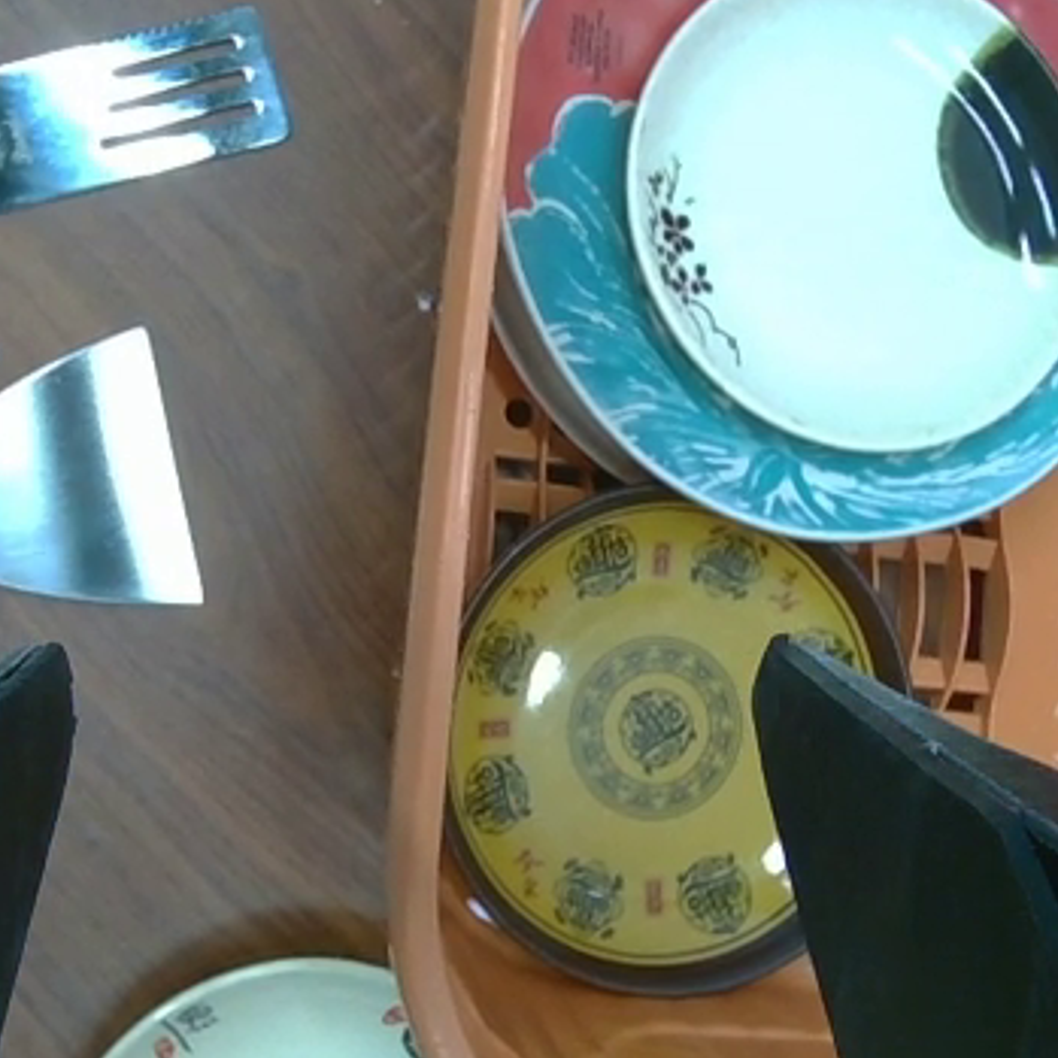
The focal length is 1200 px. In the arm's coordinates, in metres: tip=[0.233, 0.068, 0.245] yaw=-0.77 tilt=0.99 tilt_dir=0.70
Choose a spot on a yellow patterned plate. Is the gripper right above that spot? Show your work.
Yellow patterned plate: pixel (641, 738)
Spot straight below the gripper: (302, 654)
Gap right in the image: about 0.100 m
Gap up in the image: about -0.024 m
Image right, in the arm's axes = (cos(yaw), sin(yaw)) = (cos(-0.77), sin(-0.77)) = (0.718, -0.696)
Image up, in the arm's axes = (-sin(yaw), cos(yaw)) = (0.696, 0.718)
Move = gap right * image right + gap up * image up = 0.100 * (0.718, -0.696) + (-0.024) * (0.696, 0.718) = (0.055, -0.087) m
Goal = tip + move = (0.233, 0.068) + (0.055, -0.087) = (0.288, -0.019) m
Distance to move = sqrt(0.055^2 + (-0.087)^2) = 0.103 m
Lined up (within 0.02 m)? 0.103 >= 0.02, so no
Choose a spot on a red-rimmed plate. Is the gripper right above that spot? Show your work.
Red-rimmed plate: pixel (592, 234)
Spot straight below the gripper: (302, 654)
Gap right in the image: about 0.080 m
Gap up in the image: about 0.124 m
Image right, in the arm's axes = (cos(yaw), sin(yaw)) = (cos(-0.77), sin(-0.77)) = (0.718, -0.696)
Image up, in the arm's axes = (-sin(yaw), cos(yaw)) = (0.696, 0.718)
Move = gap right * image right + gap up * image up = 0.080 * (0.718, -0.696) + 0.124 * (0.696, 0.718) = (0.144, 0.033) m
Goal = tip + move = (0.233, 0.068) + (0.144, 0.033) = (0.377, 0.101) m
Distance to move = sqrt(0.144^2 + 0.033^2) = 0.148 m
Lined up (within 0.02 m)? 0.148 >= 0.02, so no
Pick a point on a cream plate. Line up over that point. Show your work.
Cream plate: pixel (853, 204)
Spot straight below the gripper: (302, 654)
Gap right in the image: about 0.163 m
Gap up in the image: about 0.138 m
Image right, in the arm's axes = (cos(yaw), sin(yaw)) = (cos(-0.77), sin(-0.77)) = (0.718, -0.696)
Image up, in the arm's axes = (-sin(yaw), cos(yaw)) = (0.696, 0.718)
Move = gap right * image right + gap up * image up = 0.163 * (0.718, -0.696) + 0.138 * (0.696, 0.718) = (0.213, -0.014) m
Goal = tip + move = (0.233, 0.068) + (0.213, -0.014) = (0.446, 0.054) m
Distance to move = sqrt(0.213^2 + (-0.014)^2) = 0.213 m
Lined up to begin with (within 0.02 m)? 0.213 >= 0.02, so no
